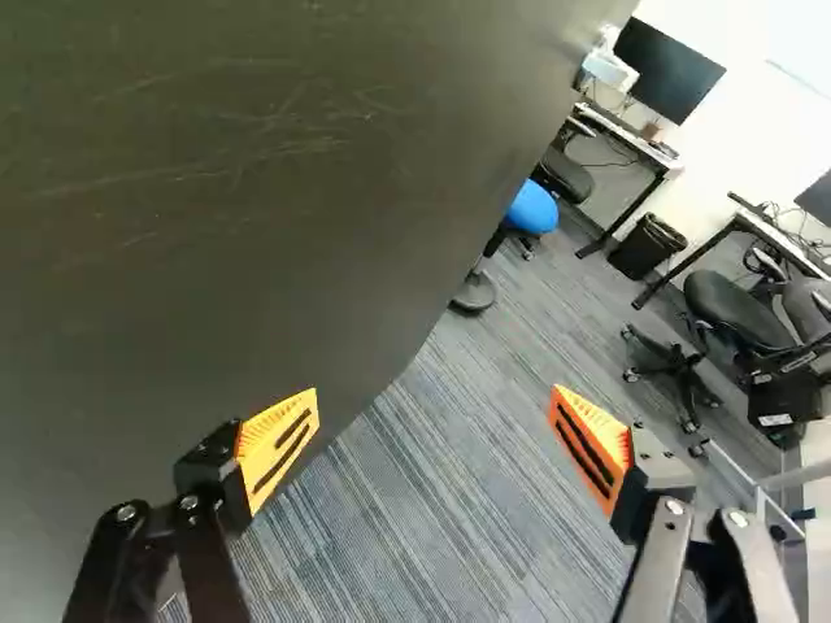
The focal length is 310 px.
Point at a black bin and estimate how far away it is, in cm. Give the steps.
Location: (645, 247)
Endpoints: (629, 234), (661, 263)
Apparent size = sqrt((661 - 629)**2 + (263 - 234)**2) = 43 px
Real size ~ 32.0 cm
Depth = focal length * real size / apparent size = 310 * 32.0 / 43 = 230.7 cm
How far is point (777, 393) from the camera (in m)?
1.902
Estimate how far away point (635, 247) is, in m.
2.389
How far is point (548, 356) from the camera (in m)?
1.515
